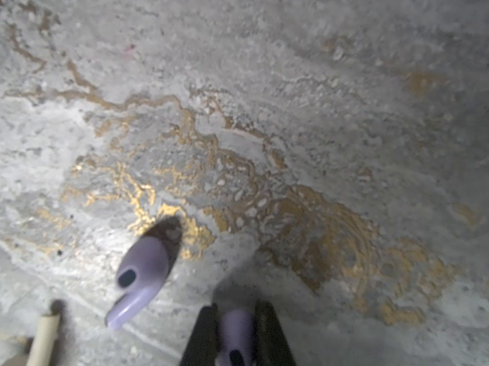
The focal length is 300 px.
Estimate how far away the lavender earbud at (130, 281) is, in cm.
8.7
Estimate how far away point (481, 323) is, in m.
0.092
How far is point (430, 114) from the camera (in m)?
0.086
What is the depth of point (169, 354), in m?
0.101
